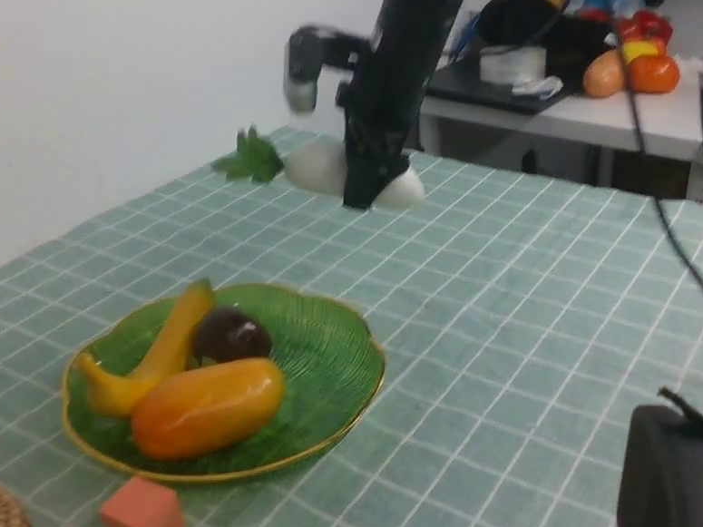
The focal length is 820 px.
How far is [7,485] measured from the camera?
602 millimetres

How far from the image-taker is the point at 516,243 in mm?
891

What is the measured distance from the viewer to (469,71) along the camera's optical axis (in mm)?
1415

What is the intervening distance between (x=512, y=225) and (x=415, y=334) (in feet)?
0.814

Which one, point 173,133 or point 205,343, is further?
point 173,133

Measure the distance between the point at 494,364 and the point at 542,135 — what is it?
0.669 m

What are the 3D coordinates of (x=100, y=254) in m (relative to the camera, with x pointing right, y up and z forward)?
(-0.274, 0.010, 0.902)

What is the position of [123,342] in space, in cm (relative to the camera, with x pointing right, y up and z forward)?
(-19.0, -6.6, 69.2)

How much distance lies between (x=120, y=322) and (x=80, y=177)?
0.269 metres

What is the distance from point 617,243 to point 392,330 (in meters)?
0.294

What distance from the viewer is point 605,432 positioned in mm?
622

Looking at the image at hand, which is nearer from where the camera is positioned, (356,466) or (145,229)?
(356,466)

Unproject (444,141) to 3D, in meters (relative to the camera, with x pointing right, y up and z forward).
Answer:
(0.163, 0.212, 1.423)

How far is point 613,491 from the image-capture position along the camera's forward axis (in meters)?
0.570

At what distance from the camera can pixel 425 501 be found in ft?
1.886

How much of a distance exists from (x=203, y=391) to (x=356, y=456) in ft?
0.411

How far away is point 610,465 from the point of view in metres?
0.591

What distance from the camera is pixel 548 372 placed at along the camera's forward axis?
2.264 feet

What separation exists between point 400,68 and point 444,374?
0.260m

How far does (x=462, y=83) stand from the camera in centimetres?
136.3
